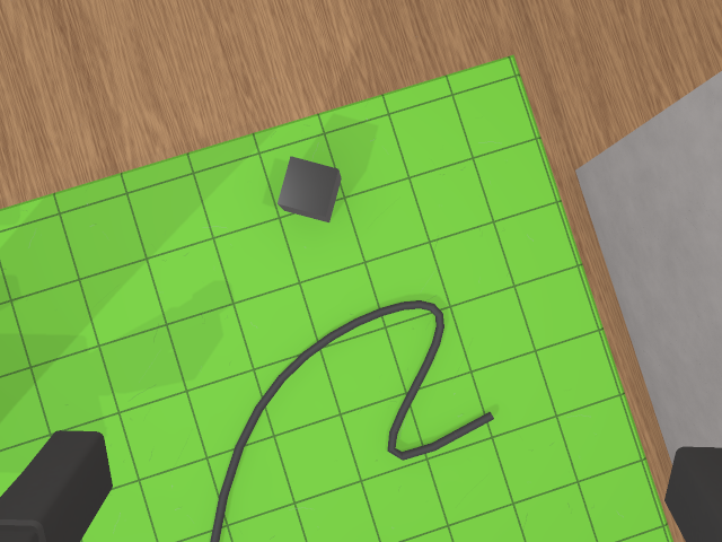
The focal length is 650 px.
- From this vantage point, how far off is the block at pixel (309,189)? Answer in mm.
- 384 mm
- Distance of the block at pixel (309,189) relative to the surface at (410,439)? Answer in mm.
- 167 mm
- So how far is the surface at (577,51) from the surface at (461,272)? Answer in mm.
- 1080 mm
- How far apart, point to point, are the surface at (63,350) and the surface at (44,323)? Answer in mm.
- 21 mm
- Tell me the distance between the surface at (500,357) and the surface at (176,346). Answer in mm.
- 203 mm
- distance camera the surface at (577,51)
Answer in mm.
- 1311 mm
